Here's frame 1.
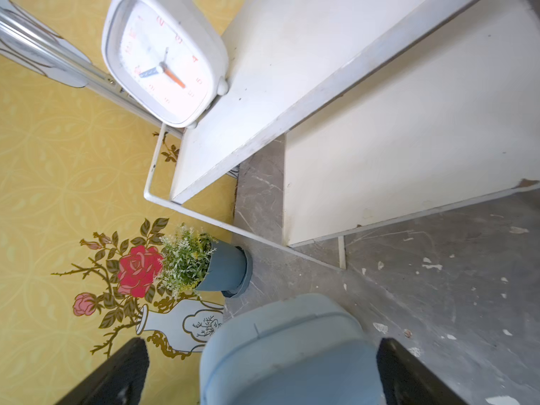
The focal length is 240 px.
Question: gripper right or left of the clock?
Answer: right

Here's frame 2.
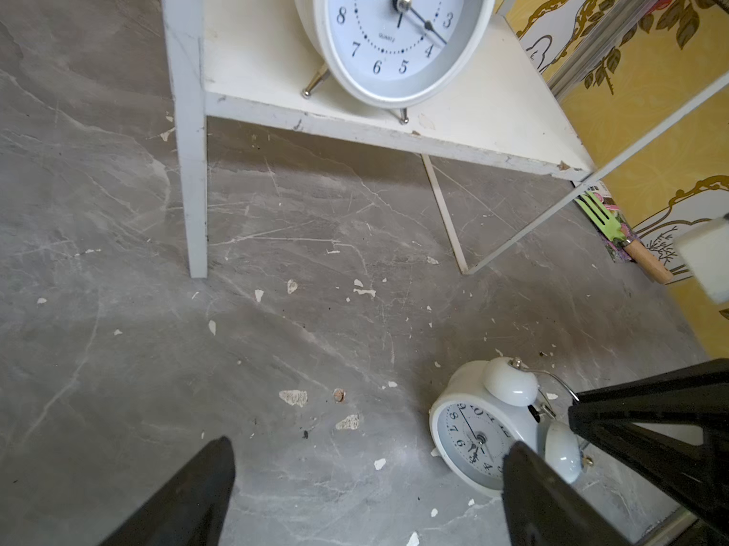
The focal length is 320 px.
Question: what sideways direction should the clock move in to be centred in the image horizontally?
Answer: left

